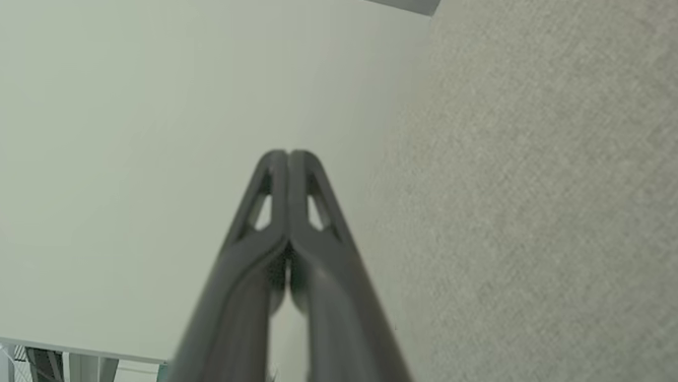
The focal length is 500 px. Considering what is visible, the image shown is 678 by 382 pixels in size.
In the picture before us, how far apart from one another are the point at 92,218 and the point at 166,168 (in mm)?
196

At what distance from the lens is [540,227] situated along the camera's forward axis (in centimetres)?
21.5

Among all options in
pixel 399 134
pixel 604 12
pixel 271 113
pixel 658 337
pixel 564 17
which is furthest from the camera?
pixel 271 113

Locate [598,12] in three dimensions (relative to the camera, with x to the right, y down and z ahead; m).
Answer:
(0.104, -0.072, 0.201)

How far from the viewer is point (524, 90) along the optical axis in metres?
0.241

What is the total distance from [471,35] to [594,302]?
18.3cm

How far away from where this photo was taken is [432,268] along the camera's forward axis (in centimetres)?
29.8

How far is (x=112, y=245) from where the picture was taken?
0.944m

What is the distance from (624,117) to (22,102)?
2.659ft

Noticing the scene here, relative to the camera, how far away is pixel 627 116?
181 millimetres

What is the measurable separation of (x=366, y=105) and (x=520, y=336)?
59.1 centimetres

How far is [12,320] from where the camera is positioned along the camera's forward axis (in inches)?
41.86

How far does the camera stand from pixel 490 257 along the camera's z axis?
0.805 ft

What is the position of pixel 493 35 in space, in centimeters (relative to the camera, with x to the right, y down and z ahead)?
(8.6, -8.8, 27.9)

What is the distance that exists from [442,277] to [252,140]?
572 millimetres

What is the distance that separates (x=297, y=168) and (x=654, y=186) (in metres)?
0.132

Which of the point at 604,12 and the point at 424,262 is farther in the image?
the point at 424,262

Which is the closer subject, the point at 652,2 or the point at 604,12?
the point at 652,2

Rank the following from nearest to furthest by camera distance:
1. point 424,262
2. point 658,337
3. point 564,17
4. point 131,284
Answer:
1. point 658,337
2. point 564,17
3. point 424,262
4. point 131,284

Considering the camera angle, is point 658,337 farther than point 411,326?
No

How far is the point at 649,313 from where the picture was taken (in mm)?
165

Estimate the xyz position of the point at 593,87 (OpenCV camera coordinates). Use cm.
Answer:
(9.9, -4.1, 19.8)

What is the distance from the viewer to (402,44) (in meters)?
0.711
